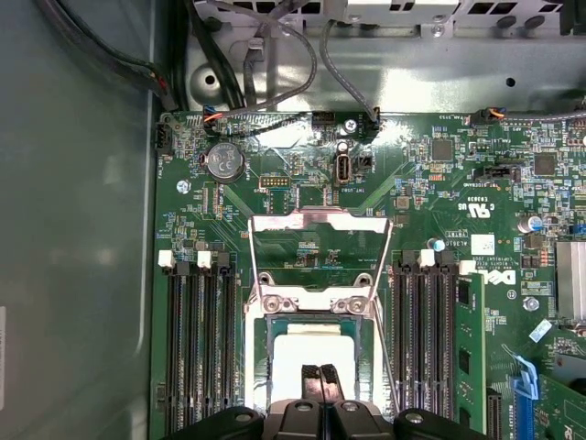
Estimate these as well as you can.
pixel (182, 225) camera range: 0.205 meters
pixel (561, 278) distance to camera: 0.196 meters
real distance pixel (182, 225) to pixel (328, 218): 0.094 meters
deeper of pixel (209, 394) and pixel (61, 422): Pixel (209, 394)
pixel (328, 218) distance from lens: 0.150 meters
pixel (220, 364) z distance from camera: 0.199 meters
Euclidean pixel (183, 355)–pixel (209, 394): 0.026 meters
